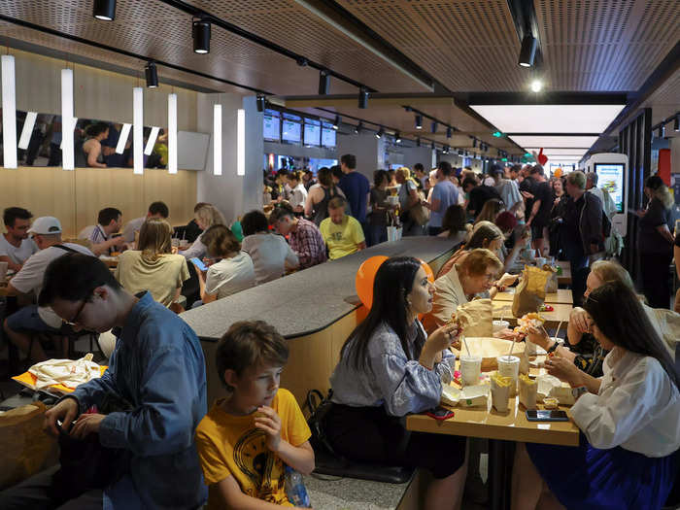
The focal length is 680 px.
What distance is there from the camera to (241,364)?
2166 millimetres

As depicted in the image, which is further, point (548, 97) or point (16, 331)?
point (548, 97)

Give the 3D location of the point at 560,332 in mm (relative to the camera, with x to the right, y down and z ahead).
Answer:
(1656, 585, 5145)

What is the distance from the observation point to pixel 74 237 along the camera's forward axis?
883 cm

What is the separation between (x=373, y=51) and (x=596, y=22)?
2.24m

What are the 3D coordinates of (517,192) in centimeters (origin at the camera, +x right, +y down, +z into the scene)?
(269, -94, 1039)

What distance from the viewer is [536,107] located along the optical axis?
33.2ft

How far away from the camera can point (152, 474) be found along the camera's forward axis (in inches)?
85.8

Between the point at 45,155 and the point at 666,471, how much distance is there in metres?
7.41

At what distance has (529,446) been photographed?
3068mm

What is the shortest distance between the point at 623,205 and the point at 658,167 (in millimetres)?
6807

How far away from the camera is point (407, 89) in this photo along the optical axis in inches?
375

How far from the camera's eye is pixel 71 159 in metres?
7.18

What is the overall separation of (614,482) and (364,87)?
738 centimetres

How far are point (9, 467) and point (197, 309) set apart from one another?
4.08 ft

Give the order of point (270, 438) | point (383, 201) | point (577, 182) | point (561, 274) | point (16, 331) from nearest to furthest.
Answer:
point (270, 438), point (16, 331), point (561, 274), point (577, 182), point (383, 201)

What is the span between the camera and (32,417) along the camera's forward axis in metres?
2.64

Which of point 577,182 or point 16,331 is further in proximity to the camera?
point 577,182

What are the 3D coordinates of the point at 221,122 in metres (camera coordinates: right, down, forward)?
(-1.87, -2.07, 10.73)

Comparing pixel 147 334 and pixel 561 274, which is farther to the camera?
pixel 561 274

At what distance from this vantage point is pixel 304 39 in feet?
20.6

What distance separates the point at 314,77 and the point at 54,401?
6.33 metres

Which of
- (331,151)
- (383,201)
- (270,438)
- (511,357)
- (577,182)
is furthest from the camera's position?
(331,151)
